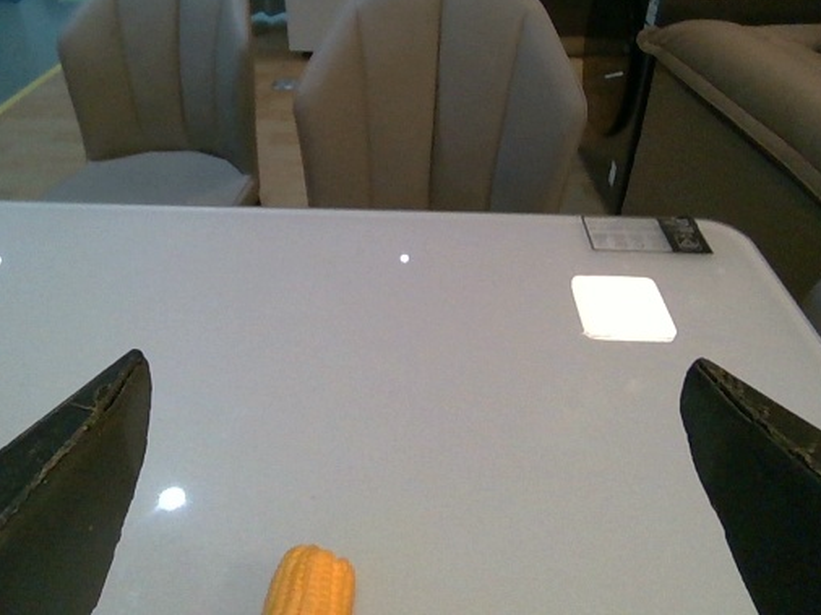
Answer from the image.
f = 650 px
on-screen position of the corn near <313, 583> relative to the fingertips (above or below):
below
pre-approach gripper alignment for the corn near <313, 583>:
left: 4 cm, then down: 28 cm
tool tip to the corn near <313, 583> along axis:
14 cm
